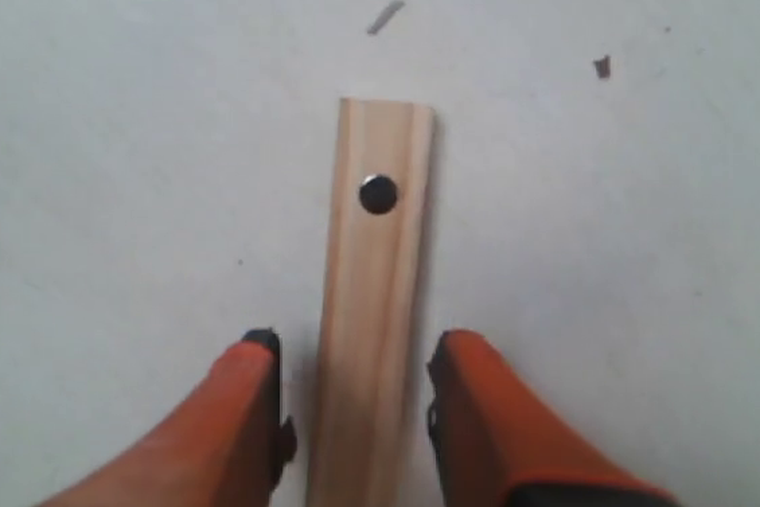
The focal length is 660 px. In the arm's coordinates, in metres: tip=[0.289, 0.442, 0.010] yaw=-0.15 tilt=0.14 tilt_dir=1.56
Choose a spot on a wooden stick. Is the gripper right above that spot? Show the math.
Wooden stick: at (384, 136)
Where the gripper would land: (362, 371)
Gap right in the picture ≈ 0.003 m
Gap up in the picture ≈ 0.043 m
Picture right, in the arm's axes = (cos(yaw), sin(yaw)) = (cos(-0.15), sin(-0.15)) = (0.989, -0.149)
Picture up, in the arm's axes = (-sin(yaw), cos(yaw)) = (0.149, 0.989)
Move = gap right · picture right + gap up · picture up = 0.003 · (0.989, -0.149) + 0.043 · (0.149, 0.989) = (0.009, 0.042) m
New position = tip + move = (0.289, 0.442) + (0.009, 0.042) = (0.298, 0.484) m
Distance to move = √(0.009² + 0.042²) = 0.043 m
Lined up (within 0.02 m)? 0.043 ≥ 0.02, so no
